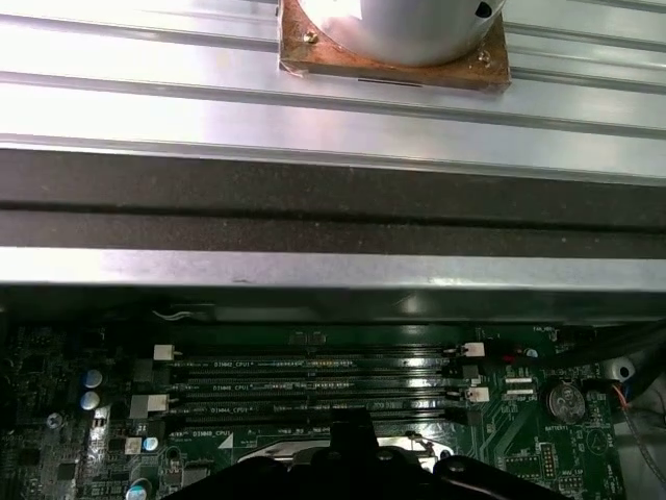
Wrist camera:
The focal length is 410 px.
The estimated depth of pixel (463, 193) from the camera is 6.4 cm.
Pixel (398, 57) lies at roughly 26.0 cm from the camera.
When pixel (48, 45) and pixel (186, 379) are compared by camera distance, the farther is pixel (48, 45).
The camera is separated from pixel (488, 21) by 26.1 cm.
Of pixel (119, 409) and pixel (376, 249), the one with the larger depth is pixel (119, 409).
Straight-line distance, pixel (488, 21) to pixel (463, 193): 25.5 cm.
